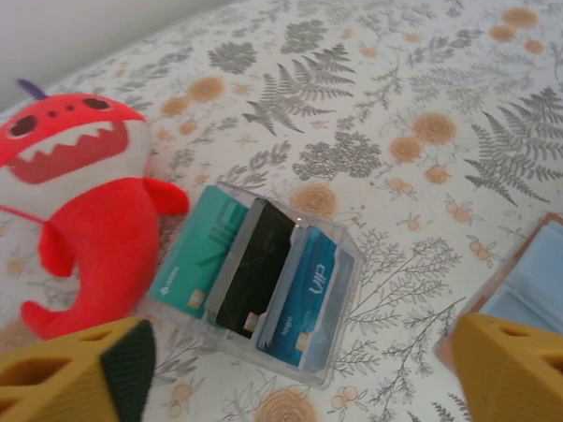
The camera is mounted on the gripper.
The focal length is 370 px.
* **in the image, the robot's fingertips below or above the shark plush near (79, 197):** below
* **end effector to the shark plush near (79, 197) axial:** 6.6 inches
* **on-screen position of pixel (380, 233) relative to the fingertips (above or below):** above
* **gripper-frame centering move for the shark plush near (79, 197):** left by 6.3 inches, down by 1.7 inches
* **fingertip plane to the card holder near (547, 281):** 5.9 inches
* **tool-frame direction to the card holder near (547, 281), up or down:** down
